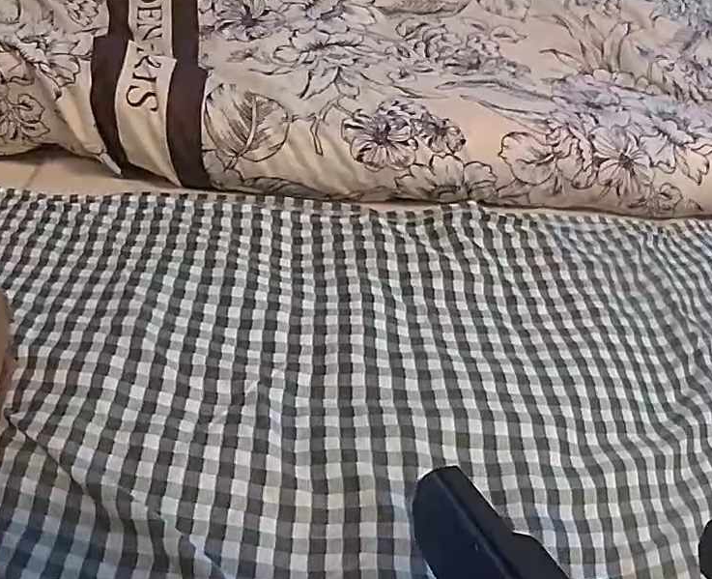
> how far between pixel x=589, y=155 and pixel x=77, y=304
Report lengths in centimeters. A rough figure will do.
It's about 51 cm.
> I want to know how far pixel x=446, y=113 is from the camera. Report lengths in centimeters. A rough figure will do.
Its depth is about 57 cm.
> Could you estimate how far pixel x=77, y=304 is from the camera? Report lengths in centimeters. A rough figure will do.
Roughly 41 cm.
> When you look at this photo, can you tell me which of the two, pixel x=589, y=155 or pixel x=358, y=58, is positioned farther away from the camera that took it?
Looks like pixel x=358, y=58.
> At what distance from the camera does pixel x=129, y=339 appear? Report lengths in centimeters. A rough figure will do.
Roughly 38 cm from the viewpoint.
